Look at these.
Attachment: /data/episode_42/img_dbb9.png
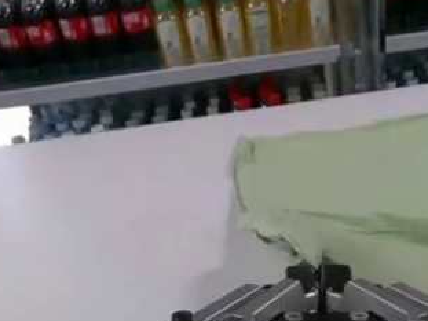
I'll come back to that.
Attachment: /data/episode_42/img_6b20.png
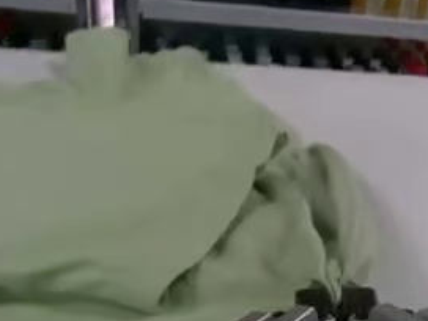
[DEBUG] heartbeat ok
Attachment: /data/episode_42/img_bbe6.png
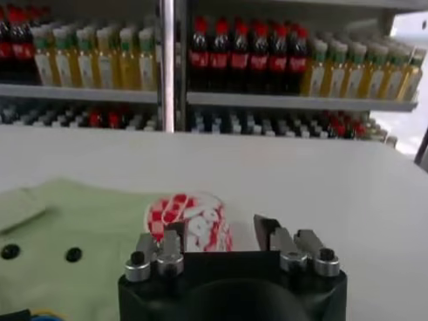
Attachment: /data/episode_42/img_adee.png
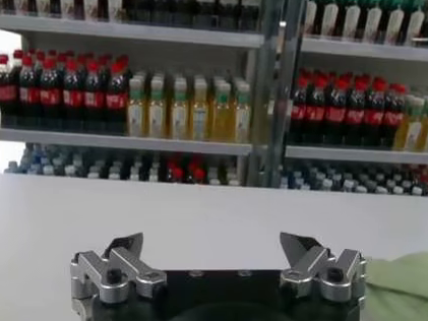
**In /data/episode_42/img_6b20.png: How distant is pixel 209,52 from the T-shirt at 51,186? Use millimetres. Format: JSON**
{"result_mm": 959}

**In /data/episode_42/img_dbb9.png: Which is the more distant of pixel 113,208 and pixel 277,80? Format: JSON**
{"result": "pixel 277,80"}

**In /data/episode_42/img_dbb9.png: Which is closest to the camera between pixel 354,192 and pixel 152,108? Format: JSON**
{"result": "pixel 354,192"}

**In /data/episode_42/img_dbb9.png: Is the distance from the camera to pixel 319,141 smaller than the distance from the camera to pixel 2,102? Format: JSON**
{"result": true}

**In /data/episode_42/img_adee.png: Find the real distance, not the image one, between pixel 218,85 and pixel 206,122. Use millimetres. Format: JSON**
{"result_mm": 130}

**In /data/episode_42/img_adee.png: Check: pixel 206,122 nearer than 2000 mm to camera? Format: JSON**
{"result": true}

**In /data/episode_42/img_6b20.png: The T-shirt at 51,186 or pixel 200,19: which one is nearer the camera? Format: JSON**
{"result": "T-shirt at 51,186"}

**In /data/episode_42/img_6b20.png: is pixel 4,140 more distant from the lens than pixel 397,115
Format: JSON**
{"result": false}

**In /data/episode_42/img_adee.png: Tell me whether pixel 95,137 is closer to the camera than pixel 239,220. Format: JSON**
{"result": false}

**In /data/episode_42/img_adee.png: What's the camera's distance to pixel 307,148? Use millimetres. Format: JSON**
{"result_mm": 1189}

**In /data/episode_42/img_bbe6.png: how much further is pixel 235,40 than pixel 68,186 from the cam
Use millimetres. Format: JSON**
{"result_mm": 625}

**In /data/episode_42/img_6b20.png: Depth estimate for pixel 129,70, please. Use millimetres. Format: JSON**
{"result_mm": 481}

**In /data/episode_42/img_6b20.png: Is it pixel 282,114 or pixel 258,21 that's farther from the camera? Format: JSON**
{"result": "pixel 258,21"}

